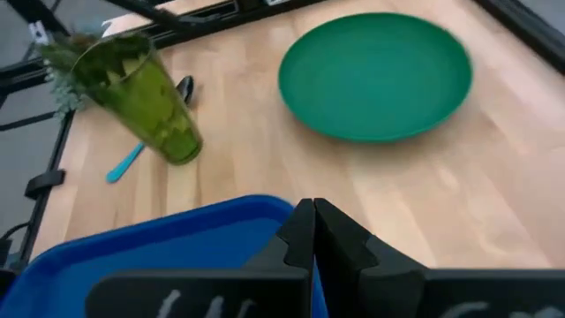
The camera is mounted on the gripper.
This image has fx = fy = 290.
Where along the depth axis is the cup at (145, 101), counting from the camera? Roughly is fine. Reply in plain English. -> Estimated at 0.29 metres.
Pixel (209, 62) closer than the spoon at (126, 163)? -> Nope.
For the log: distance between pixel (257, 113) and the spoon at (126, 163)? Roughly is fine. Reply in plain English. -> Best guess: 0.20 metres.
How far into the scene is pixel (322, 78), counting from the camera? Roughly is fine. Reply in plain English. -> Roughly 0.42 metres from the viewpoint.
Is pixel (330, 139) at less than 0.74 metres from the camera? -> Yep.
